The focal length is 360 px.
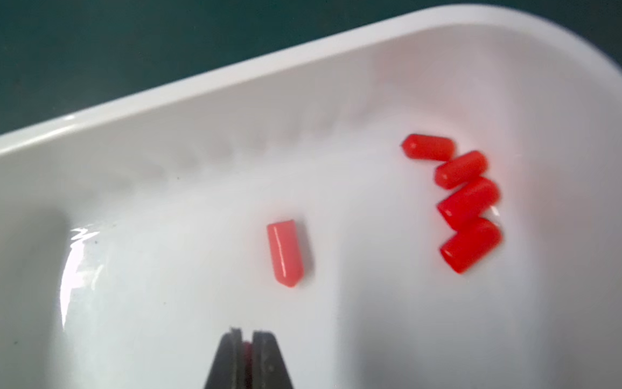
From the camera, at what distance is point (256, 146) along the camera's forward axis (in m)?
0.155

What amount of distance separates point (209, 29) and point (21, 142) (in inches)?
4.41

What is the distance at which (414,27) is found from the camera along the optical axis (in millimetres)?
116

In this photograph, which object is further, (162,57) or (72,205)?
(162,57)

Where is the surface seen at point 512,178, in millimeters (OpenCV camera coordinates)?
(83, -8, 177)

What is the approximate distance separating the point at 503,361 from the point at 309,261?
0.085 meters

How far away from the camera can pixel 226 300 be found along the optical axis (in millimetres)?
161

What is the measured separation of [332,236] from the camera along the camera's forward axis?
0.559 feet

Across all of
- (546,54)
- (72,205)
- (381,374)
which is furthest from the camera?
(381,374)

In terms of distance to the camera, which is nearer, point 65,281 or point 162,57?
point 65,281

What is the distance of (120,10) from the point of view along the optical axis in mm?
175

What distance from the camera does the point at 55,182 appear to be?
0.125 metres

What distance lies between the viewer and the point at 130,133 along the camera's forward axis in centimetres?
11.3

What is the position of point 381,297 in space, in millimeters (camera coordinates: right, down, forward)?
(28, 40, 171)

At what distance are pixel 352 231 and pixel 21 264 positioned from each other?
6.04 inches

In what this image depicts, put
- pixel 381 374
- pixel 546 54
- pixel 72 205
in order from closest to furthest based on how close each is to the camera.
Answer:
pixel 546 54
pixel 72 205
pixel 381 374

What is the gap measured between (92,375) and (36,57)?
0.497 feet

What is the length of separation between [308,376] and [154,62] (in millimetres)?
156

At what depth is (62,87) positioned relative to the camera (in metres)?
0.165

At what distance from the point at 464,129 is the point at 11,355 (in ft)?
0.737

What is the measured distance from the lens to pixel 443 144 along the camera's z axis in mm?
178

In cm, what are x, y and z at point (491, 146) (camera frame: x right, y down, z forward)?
(7.7, -2.1, 17.9)

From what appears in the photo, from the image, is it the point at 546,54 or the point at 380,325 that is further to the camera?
the point at 380,325
